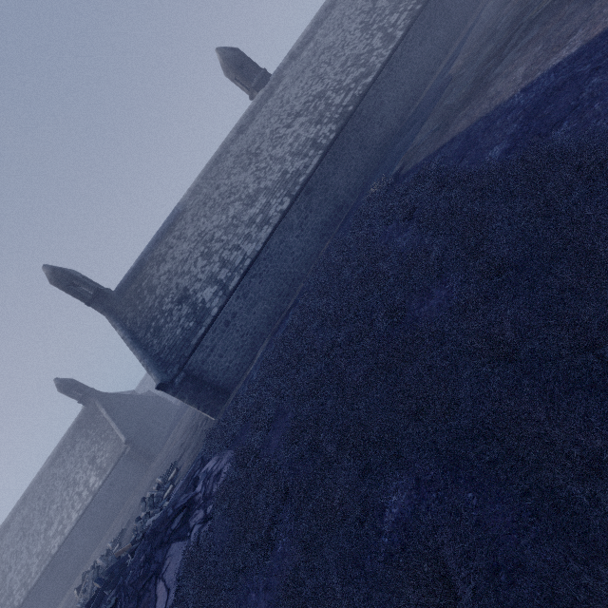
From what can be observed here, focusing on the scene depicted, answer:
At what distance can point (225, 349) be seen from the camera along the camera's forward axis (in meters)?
15.7

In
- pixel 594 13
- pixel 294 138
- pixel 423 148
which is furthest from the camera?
pixel 294 138

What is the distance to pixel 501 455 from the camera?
268 centimetres

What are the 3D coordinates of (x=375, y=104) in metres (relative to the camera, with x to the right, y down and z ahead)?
(4.14, -11.50, 17.56)

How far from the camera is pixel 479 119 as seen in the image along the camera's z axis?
809cm

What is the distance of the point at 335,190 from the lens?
17047 mm

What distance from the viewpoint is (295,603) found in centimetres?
347

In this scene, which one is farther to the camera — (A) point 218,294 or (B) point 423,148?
(A) point 218,294

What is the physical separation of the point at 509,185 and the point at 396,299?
8.37 ft

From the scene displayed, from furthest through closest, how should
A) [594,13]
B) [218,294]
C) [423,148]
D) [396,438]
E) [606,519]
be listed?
[218,294]
[423,148]
[594,13]
[396,438]
[606,519]

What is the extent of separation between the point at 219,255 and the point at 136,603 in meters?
13.9

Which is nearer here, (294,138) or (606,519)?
(606,519)

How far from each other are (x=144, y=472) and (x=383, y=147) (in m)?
34.6

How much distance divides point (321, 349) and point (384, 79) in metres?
18.0

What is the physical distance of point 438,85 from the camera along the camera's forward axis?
15547mm

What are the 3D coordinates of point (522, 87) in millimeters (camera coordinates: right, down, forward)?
(4987, -4943, 6953)

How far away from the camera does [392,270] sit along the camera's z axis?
253 inches

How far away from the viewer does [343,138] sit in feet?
56.1

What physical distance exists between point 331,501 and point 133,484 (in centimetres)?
3396

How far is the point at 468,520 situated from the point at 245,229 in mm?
16146

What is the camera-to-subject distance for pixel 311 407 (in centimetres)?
595

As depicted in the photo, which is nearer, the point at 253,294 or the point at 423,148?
the point at 423,148

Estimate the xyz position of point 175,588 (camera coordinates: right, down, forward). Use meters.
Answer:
(-2.98, 6.59, 7.04)
